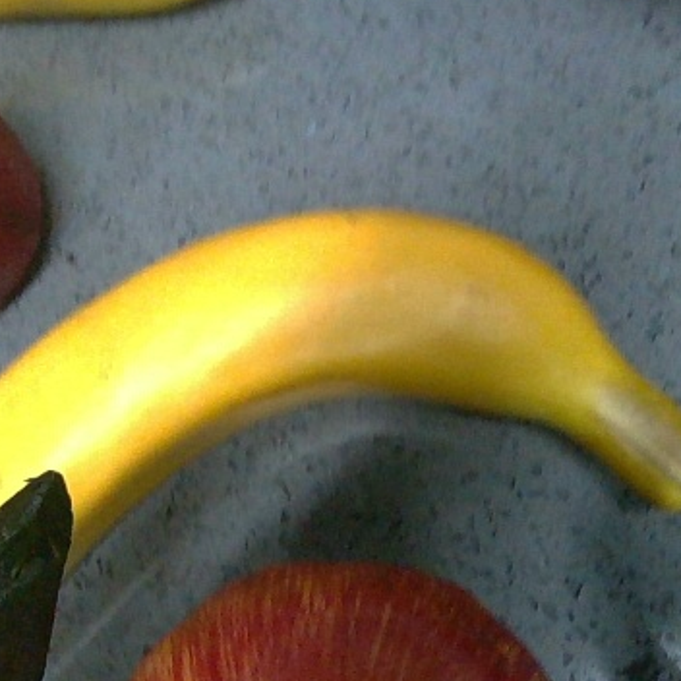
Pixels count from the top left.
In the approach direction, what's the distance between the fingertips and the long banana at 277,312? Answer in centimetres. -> 4.9
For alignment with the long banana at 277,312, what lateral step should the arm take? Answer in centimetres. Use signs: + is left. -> 1.5
